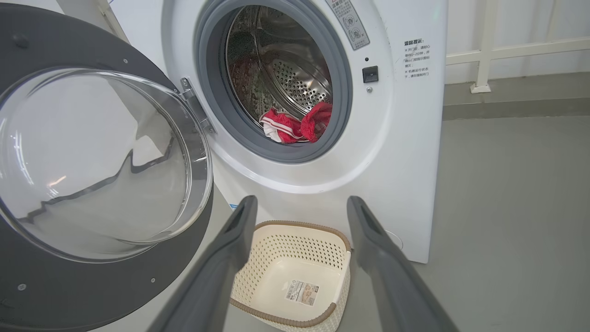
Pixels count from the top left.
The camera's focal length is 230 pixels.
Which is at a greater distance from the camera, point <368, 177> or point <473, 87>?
Point <473, 87>, it's more distant.
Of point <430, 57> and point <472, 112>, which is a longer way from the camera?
That would be point <472, 112>.
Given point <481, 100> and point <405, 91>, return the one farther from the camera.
Point <481, 100> is deeper.
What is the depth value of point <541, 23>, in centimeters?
Looks like 73.9 cm.
